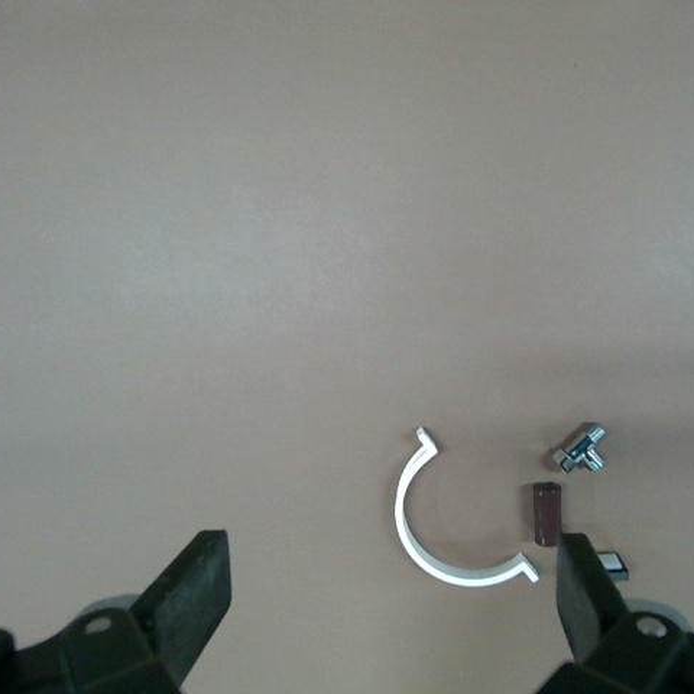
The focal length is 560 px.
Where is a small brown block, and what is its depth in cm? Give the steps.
Position in the image: (547, 512)
Opposite edges: (547, 482), (547, 547)
Size in the image = 547 - 482 = 65 px
Real size ≈ 6.7 cm
Distance = focal length * real size / size in the image = 560 * 6.7 / 65 = 57.7 cm
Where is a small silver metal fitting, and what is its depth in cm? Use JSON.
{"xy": [586, 453], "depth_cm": 57.8}
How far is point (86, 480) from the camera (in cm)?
59.6
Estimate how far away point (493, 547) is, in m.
0.603
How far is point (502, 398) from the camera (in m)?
0.590
